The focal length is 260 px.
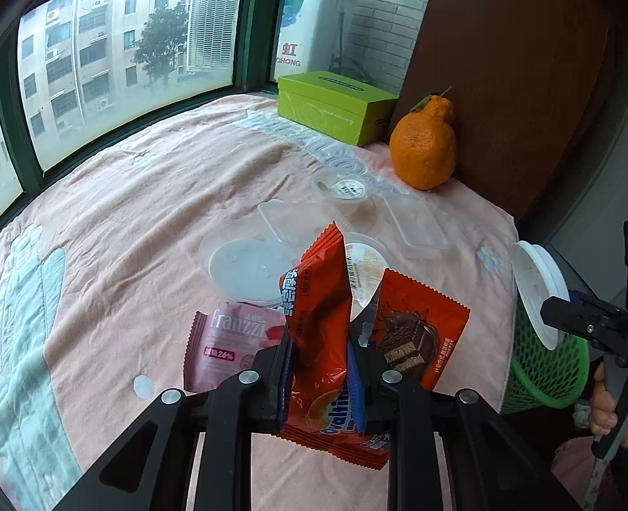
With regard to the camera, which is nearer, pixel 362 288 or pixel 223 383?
pixel 223 383

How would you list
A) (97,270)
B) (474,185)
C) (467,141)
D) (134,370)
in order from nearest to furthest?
1. (134,370)
2. (97,270)
3. (467,141)
4. (474,185)

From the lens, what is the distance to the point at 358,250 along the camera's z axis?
0.633 feet

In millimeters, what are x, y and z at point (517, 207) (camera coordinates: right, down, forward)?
(366, -91, 349)

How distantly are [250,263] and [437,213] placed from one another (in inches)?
10.29

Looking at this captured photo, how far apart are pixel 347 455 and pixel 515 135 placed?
0.466 m

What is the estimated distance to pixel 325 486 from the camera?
0.121m

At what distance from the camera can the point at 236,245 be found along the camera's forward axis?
0.802 ft

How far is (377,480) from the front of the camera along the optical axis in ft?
0.409

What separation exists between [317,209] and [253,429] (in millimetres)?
256

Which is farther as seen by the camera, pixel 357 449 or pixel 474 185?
pixel 474 185

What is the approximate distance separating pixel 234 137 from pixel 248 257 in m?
0.273

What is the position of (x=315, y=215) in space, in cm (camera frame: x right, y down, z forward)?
(0.2, -4.5, 28.8)

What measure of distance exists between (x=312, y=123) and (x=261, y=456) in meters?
0.496

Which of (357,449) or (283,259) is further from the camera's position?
(283,259)

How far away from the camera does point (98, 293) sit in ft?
0.587

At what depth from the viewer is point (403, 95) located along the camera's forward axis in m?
0.363

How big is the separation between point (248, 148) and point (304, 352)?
0.358 m

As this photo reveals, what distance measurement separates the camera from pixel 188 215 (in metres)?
0.259

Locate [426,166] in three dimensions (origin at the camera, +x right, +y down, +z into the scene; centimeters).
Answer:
(15.6, -12.4, 31.6)

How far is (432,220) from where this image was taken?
0.316 m

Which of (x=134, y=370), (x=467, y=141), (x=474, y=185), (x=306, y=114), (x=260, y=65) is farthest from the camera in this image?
(x=260, y=65)

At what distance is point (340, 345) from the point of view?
0.100 metres
